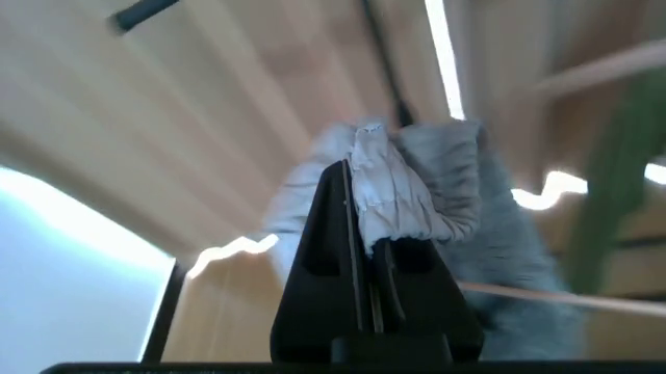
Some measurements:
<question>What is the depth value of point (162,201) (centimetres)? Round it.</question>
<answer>120 cm</answer>
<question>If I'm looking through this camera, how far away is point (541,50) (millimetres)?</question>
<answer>691 mm</answer>
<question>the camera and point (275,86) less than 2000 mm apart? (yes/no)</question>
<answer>Yes</answer>
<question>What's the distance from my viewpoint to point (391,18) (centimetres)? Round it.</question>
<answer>63 cm</answer>
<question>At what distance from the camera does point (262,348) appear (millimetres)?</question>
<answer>1341 mm</answer>
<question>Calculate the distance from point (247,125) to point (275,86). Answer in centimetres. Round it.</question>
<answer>15 cm</answer>
